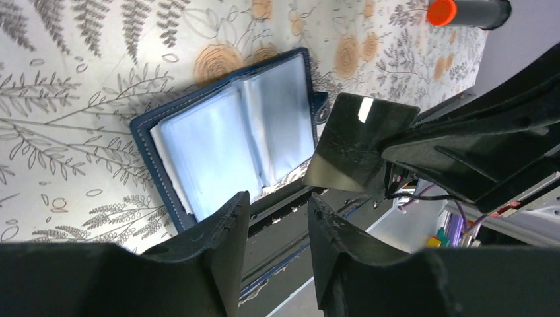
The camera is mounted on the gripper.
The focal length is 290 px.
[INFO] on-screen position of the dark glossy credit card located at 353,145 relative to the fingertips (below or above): above
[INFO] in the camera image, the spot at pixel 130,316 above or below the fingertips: below
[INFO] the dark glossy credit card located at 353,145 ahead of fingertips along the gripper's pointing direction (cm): 5.1
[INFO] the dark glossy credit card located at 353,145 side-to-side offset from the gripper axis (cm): 5.1 right
